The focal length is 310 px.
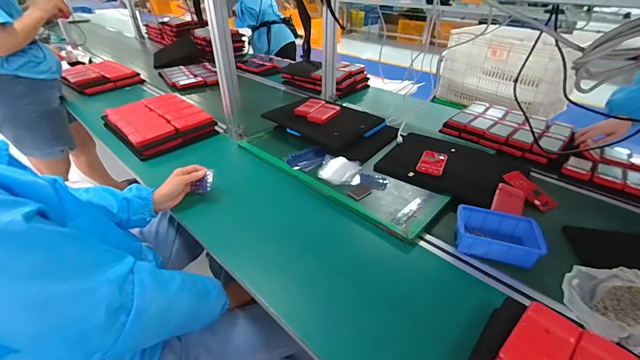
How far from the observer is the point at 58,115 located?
1278 mm

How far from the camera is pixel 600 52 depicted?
445mm

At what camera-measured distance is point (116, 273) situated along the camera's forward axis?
42.7cm

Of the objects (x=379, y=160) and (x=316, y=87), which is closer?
(x=379, y=160)

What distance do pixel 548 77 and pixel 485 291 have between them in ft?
5.45

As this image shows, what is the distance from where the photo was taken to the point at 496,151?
0.92m

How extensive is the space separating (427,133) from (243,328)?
0.79 m

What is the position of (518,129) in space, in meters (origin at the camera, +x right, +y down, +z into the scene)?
(0.626, -0.160, 0.964)

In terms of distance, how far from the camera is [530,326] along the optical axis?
42.5 centimetres

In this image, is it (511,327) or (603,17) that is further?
(511,327)

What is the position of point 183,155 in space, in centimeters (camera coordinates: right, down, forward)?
(-43.8, -7.8, 98.4)

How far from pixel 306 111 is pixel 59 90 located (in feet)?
3.91

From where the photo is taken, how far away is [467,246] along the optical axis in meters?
0.61

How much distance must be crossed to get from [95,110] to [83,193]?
0.95m

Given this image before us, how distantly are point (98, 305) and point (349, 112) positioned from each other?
2.806 ft

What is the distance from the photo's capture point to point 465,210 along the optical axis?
0.64m

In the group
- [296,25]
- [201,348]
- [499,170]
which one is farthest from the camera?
[296,25]

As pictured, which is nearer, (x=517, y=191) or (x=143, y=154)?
(x=517, y=191)

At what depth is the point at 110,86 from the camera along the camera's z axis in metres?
1.43

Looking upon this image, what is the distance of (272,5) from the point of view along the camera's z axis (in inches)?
79.44

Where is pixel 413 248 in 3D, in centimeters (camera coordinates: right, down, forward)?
(18.6, 13.7, 61.2)

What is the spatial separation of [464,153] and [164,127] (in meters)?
0.90

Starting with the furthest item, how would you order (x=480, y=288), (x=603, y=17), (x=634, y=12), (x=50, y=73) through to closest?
(x=50, y=73) > (x=480, y=288) > (x=603, y=17) > (x=634, y=12)
